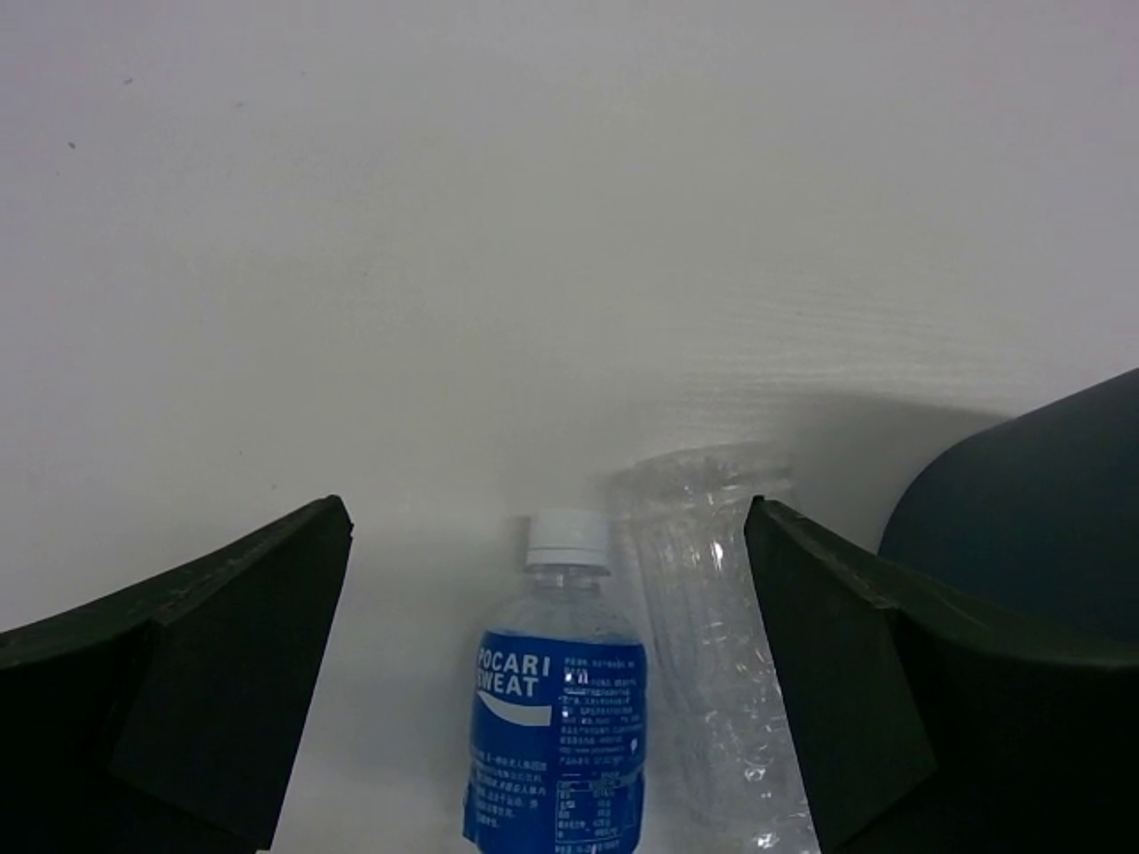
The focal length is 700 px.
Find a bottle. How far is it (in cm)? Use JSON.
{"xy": [556, 787], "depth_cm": 21.6}
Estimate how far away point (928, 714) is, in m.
0.075
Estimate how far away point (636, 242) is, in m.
0.310
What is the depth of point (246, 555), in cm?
10.8
